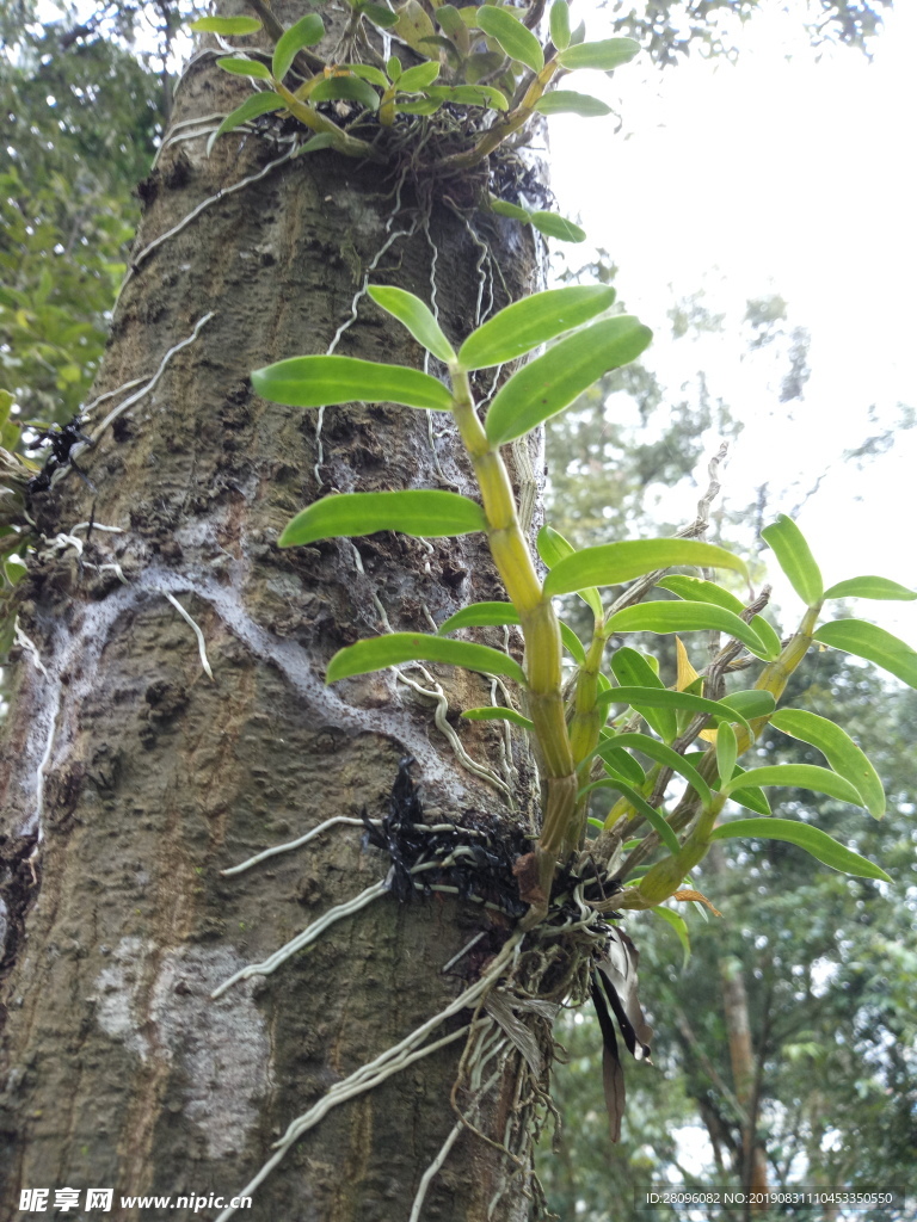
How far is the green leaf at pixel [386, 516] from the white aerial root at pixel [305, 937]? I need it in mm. 173 millimeters
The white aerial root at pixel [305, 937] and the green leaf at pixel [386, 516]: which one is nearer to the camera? the green leaf
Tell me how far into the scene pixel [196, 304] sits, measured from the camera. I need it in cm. 56.4 centimeters
